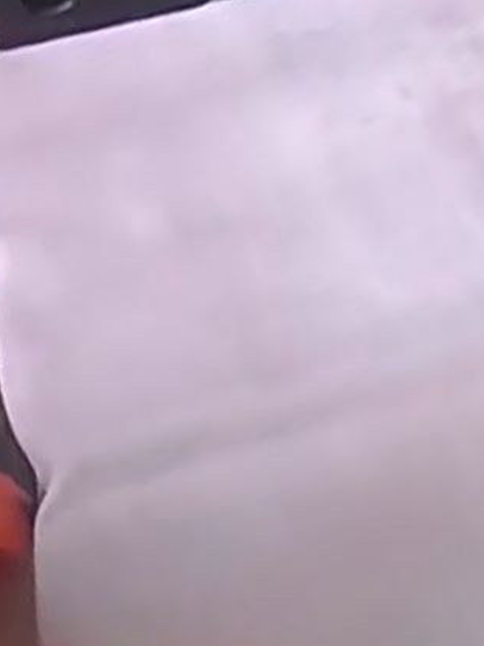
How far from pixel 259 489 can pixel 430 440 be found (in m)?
0.054

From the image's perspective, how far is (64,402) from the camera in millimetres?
374

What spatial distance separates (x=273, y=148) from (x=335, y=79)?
0.139 feet

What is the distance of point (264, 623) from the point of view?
32.6cm

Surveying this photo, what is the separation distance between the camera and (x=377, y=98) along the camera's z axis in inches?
17.52

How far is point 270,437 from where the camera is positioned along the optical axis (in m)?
0.362

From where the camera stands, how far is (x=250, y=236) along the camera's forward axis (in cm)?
40.9

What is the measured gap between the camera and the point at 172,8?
48.0 centimetres

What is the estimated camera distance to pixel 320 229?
40.8cm

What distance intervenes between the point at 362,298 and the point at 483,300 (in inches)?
1.55

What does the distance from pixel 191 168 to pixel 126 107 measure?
0.130 ft

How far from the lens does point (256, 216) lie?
41.6cm

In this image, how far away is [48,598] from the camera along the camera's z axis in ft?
1.137

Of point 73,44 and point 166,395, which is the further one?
point 73,44

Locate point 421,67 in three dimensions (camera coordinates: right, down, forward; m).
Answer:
(0.068, -0.096, 0.453)

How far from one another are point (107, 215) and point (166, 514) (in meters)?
0.117

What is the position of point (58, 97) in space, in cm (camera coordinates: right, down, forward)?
(-6.7, -8.3, 45.1)

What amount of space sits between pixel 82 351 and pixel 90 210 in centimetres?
6.0

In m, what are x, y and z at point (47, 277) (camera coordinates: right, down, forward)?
(-0.064, -0.015, 0.403)
